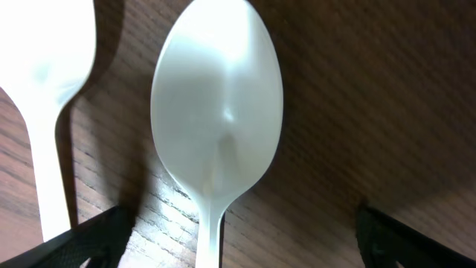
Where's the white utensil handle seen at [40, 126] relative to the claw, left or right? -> left
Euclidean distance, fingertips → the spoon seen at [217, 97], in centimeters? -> 4.9
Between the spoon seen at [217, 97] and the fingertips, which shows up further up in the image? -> the spoon seen at [217, 97]
